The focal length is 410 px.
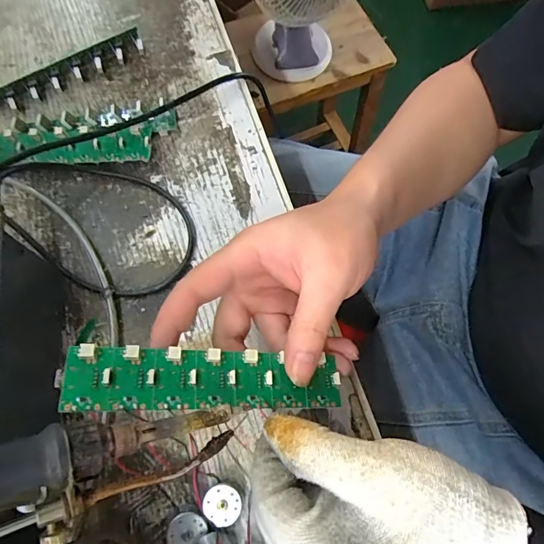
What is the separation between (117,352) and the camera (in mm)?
201

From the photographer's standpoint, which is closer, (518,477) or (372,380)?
(518,477)

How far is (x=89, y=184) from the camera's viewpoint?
0.341m

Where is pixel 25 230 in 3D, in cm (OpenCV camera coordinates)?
(-18.8, -3.0, 32.3)

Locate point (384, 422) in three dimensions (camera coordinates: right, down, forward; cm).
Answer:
(10.6, 14.2, 36.7)

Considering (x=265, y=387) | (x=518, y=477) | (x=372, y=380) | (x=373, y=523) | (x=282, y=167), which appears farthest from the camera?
(x=282, y=167)

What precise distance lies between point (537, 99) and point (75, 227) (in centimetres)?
36.5

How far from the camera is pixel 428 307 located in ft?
1.270

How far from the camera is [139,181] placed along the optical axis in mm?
335

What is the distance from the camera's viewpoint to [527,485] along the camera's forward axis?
0.320 m

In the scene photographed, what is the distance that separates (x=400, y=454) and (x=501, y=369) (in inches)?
10.05

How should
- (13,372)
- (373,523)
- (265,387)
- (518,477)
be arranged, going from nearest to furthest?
(373,523), (265,387), (13,372), (518,477)

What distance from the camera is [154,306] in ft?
0.978

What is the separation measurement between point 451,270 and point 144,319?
0.941 feet

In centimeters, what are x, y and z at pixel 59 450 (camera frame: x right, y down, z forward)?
(-7.4, 6.3, 14.1)

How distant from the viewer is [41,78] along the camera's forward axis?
36.0 centimetres

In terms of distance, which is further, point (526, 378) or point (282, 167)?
point (282, 167)

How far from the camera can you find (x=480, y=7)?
126.3 cm

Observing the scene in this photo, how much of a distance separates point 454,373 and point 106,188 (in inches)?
13.39

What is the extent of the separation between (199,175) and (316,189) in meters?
0.167

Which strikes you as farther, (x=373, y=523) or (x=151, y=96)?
(x=151, y=96)

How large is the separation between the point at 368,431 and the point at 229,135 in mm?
256

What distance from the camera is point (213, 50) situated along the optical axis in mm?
386
